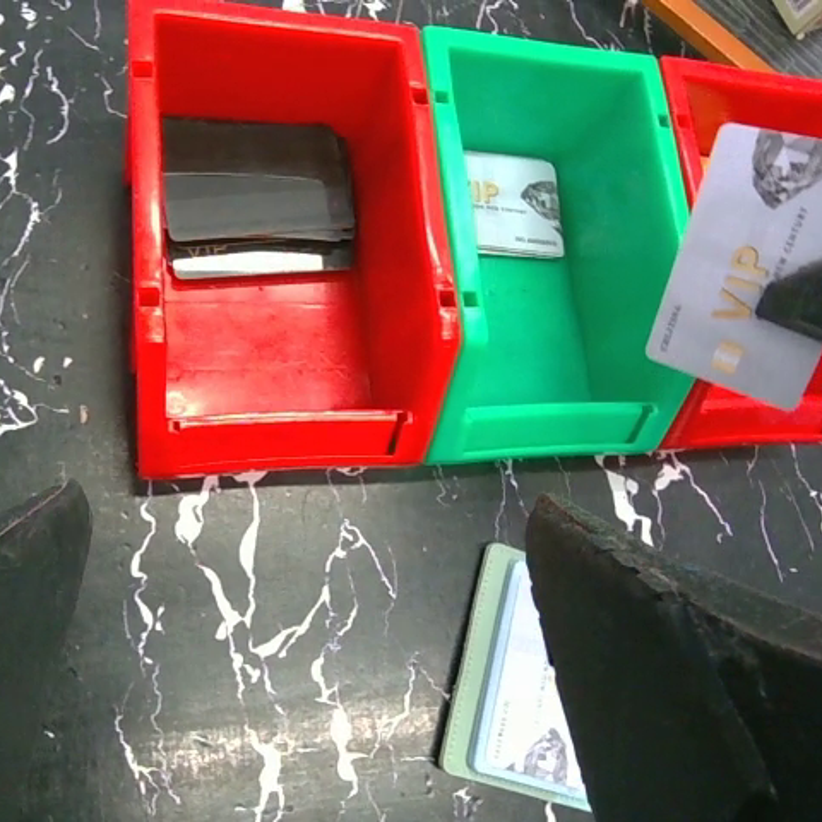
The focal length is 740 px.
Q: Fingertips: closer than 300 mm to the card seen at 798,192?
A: yes
